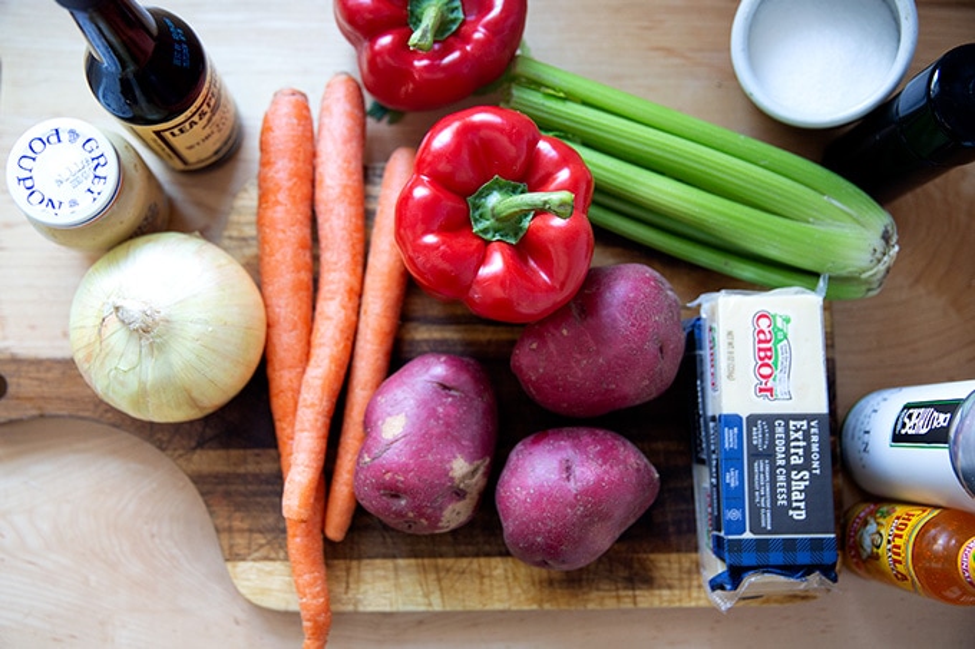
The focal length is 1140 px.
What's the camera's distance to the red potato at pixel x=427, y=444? 50.0 centimeters
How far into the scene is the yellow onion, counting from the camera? 49.4 centimeters
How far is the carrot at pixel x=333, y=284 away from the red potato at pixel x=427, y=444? 10.1 centimeters
